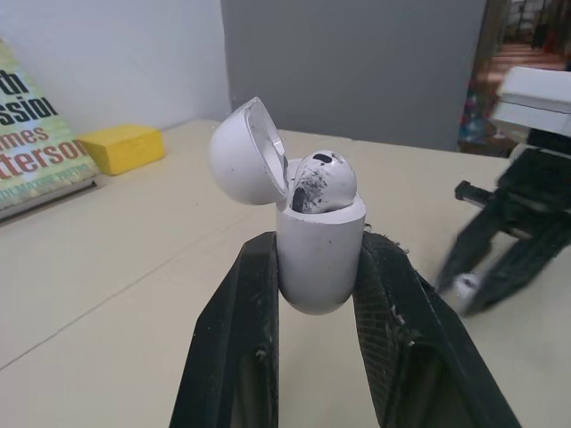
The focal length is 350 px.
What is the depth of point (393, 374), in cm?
6.3
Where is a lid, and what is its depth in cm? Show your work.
Pixel: (248, 162)
Opposite edges: (228, 117), (269, 202)
Apparent span = sqrt((269 - 228)^2 + (202 - 117)^2) = 94 px
Real span ≈ 1.9 cm
Distance = focal length * real span / apparent span = 350 * 1.9 / 94 = 7.1 cm
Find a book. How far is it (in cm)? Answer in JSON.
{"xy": [46, 165], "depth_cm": 44.6}
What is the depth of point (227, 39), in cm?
79.4
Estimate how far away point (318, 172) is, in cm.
7.2
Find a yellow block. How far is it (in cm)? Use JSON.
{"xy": [119, 149], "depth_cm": 52.4}
